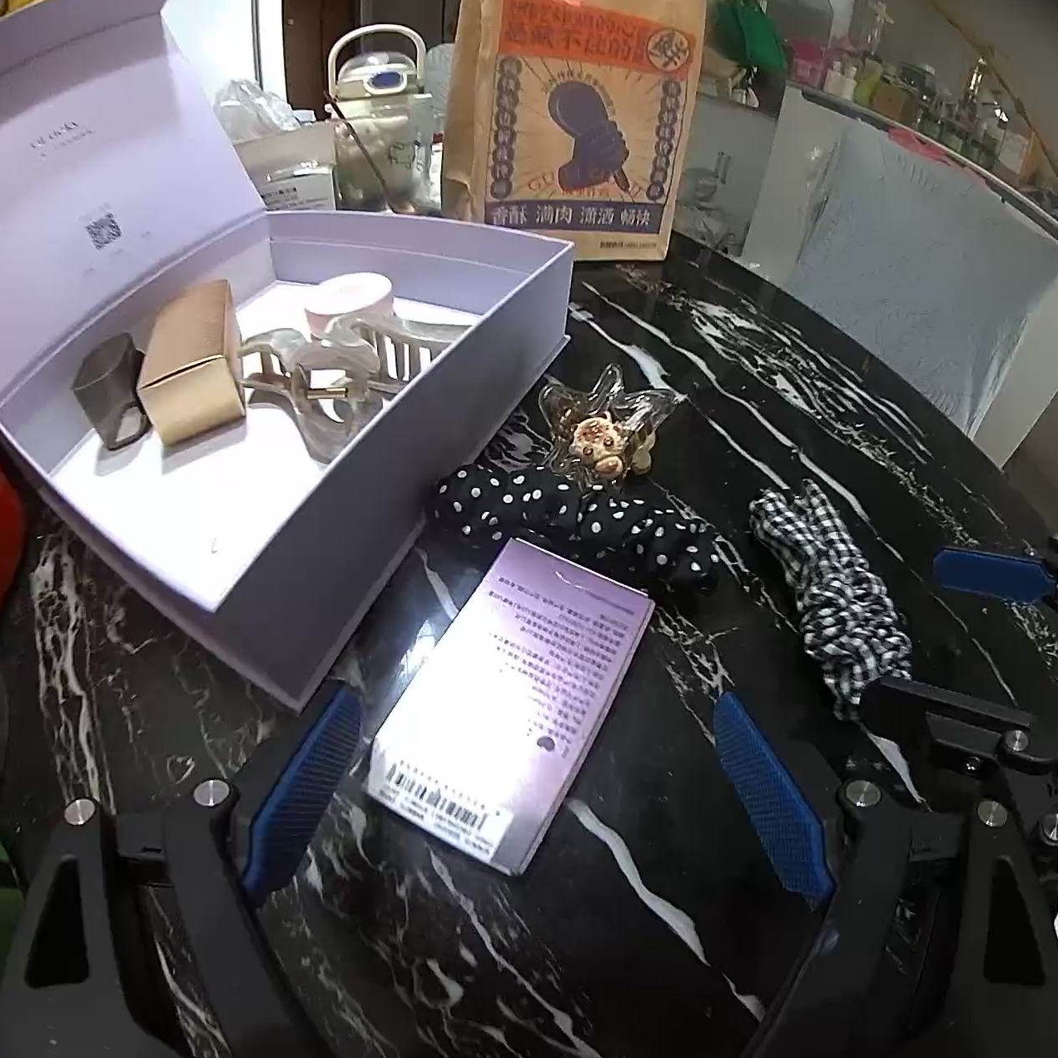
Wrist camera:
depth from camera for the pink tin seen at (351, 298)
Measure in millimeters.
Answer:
about 235 millimeters
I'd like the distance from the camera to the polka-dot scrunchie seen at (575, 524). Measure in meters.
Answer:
about 0.161 meters
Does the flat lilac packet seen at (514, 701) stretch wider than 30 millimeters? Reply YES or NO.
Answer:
YES
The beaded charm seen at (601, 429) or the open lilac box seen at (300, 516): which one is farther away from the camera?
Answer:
the beaded charm
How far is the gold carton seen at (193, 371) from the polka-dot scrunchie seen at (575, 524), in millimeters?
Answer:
about 172 millimeters
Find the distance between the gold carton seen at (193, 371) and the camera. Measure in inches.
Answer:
about 6.8 inches
